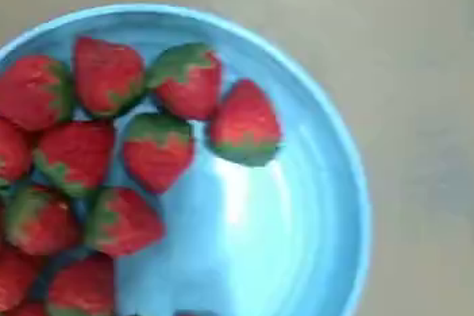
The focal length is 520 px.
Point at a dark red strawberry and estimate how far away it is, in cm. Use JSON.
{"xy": [185, 77], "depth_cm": 20.4}
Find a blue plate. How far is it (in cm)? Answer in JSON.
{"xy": [262, 250], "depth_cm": 24.6}
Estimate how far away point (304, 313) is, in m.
0.244
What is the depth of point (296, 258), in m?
0.244
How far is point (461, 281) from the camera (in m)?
0.251
